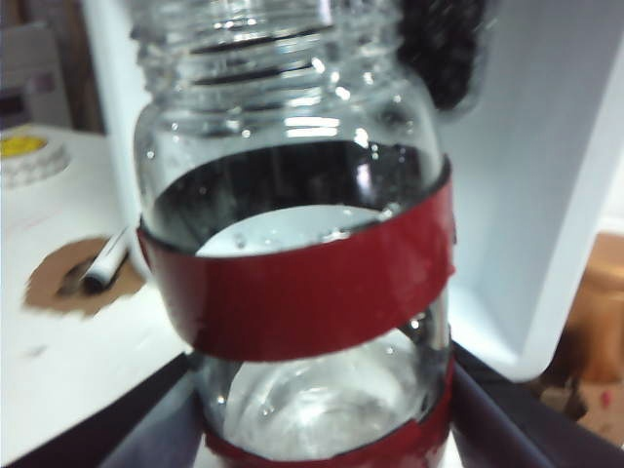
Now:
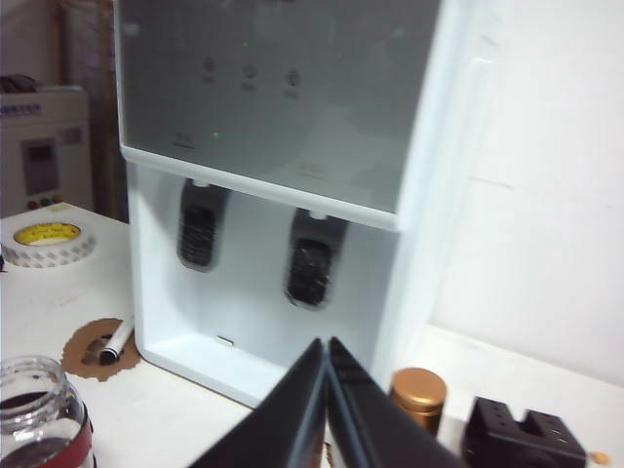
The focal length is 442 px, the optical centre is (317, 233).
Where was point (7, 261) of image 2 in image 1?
out of view
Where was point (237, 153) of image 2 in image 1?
out of view
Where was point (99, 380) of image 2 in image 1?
[85, 315]
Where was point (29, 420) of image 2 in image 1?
out of view
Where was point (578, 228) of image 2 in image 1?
out of view
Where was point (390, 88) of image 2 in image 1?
out of view
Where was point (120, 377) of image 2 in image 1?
[115, 310]
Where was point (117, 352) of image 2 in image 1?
[107, 277]
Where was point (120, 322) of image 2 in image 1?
[107, 240]
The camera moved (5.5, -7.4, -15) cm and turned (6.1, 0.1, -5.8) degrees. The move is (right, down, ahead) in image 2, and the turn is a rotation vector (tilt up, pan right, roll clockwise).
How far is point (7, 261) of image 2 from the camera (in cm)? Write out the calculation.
In image 1: out of view, so can't triangulate
Estimated depth ≈ 59.8 cm
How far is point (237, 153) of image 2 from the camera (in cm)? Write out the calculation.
In image 1: out of view, so can't triangulate
Estimated depth ≈ 30.9 cm
